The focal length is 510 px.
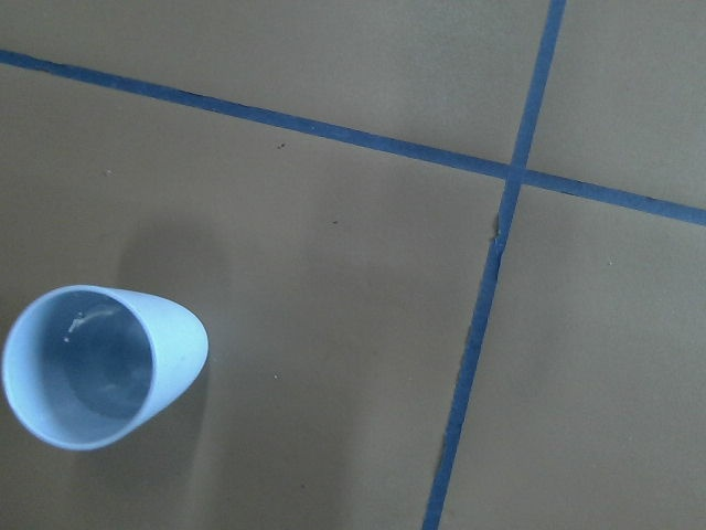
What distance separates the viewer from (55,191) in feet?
1.194

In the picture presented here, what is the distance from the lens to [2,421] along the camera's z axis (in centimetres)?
35.7

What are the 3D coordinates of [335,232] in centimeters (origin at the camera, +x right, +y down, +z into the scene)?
(-1.3, -2.1, 35.0)

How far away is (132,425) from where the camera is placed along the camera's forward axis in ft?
0.806

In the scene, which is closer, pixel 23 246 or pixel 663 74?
pixel 663 74

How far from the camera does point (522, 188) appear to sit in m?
0.343

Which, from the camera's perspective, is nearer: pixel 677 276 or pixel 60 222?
pixel 677 276

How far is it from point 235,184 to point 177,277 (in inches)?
3.00

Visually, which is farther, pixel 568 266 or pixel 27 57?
pixel 27 57

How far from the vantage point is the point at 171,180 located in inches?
14.12

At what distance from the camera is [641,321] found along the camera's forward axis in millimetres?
334

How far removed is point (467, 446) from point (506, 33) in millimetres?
280

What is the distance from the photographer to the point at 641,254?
336mm

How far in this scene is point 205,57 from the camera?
362 mm

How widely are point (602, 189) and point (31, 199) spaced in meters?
0.398

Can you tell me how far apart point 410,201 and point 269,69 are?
137 millimetres

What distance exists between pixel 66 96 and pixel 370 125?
0.724 ft

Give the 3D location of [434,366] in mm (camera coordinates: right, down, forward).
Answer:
(53, 69, 341)

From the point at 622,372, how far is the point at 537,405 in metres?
0.059

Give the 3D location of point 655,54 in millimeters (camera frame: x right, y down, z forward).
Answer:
(203, -140, 342)

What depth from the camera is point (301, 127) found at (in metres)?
0.355
